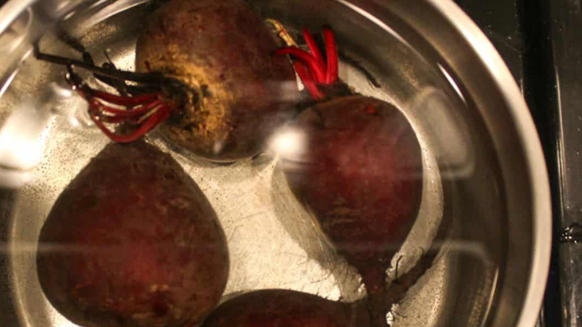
Jaw opening for the beet with rough skin at (353,165), in inches?
2
Can you estimate how far the beet at (133,263) is from the beet with rough skin at (353,165), in inches?
4
